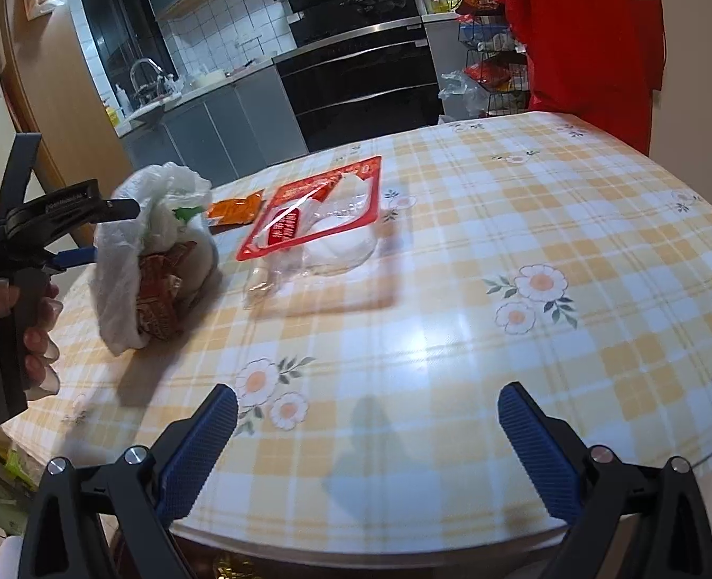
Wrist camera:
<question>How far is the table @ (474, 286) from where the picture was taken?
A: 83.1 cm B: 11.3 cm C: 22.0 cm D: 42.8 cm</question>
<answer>C</answer>
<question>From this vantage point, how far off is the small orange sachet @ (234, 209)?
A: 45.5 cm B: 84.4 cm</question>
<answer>A</answer>
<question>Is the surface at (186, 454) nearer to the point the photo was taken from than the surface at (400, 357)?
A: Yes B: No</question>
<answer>A</answer>
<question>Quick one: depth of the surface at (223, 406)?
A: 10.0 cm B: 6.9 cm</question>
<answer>A</answer>
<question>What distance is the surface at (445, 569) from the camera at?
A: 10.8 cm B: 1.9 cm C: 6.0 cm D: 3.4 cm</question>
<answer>A</answer>
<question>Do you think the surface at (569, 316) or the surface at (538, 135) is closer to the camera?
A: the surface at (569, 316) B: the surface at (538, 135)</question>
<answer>A</answer>
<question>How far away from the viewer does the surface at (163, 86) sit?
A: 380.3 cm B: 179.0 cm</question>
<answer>B</answer>
